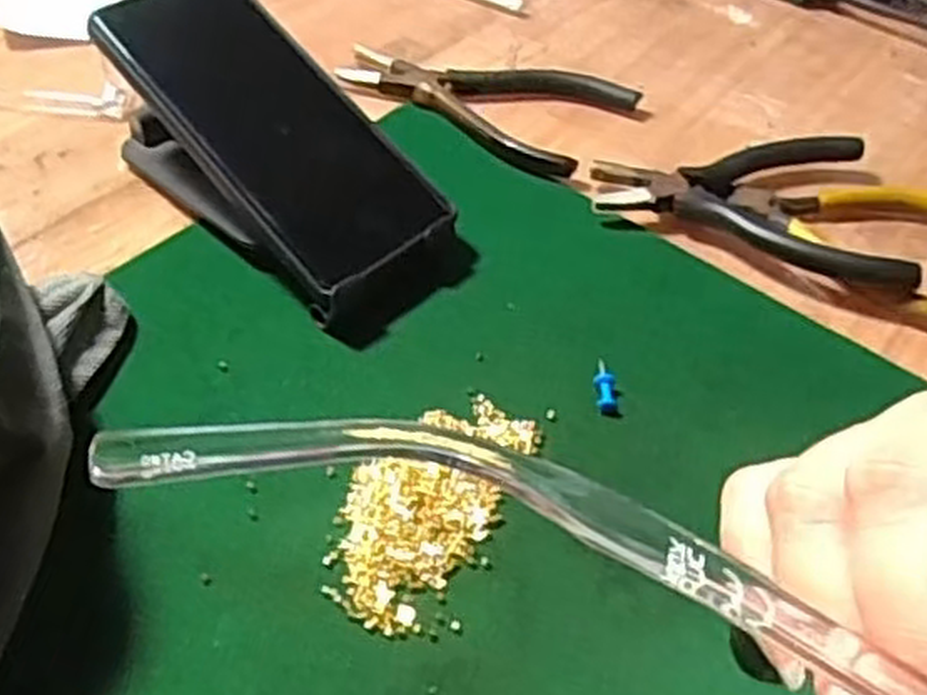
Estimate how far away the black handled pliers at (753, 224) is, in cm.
43.4
